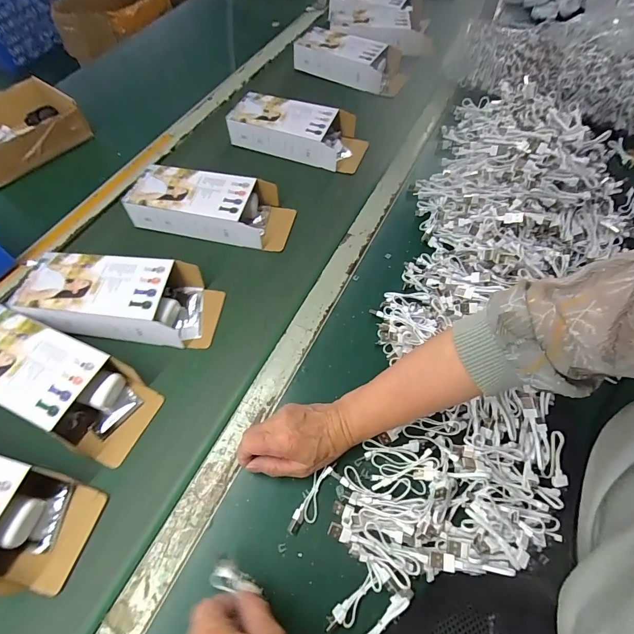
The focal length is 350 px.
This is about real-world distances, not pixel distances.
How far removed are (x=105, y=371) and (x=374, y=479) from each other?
347 millimetres

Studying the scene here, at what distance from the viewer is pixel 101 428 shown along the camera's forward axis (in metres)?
0.428

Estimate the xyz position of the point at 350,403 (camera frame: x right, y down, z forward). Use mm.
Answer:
(37, 94, 377)

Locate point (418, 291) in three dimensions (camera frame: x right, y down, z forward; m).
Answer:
(0.144, -0.035, 0.498)

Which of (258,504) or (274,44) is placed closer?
(258,504)

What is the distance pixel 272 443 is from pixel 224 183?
418mm

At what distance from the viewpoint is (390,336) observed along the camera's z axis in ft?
1.413

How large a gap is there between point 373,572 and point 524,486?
18.0 cm

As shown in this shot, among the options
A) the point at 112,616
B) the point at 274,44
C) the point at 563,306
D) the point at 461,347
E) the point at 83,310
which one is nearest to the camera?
the point at 563,306

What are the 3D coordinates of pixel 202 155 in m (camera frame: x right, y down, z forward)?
(-0.224, -0.318, 0.702)

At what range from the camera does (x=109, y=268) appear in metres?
0.493

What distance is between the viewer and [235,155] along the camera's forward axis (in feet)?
2.284

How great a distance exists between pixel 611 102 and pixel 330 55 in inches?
21.70

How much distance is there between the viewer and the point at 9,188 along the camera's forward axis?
0.673m

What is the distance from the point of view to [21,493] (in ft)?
1.228

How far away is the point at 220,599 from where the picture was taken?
0.971ft

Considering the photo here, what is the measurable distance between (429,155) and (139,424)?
0.652 metres

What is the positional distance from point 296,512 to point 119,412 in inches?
9.91

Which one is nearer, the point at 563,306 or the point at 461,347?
the point at 563,306

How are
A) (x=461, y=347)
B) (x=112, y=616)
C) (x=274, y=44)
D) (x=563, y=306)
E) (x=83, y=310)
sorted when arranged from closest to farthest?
1. (x=563, y=306)
2. (x=461, y=347)
3. (x=112, y=616)
4. (x=83, y=310)
5. (x=274, y=44)

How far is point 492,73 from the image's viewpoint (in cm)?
68.5

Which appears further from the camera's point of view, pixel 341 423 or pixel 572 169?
pixel 572 169

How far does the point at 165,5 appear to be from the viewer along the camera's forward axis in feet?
6.072
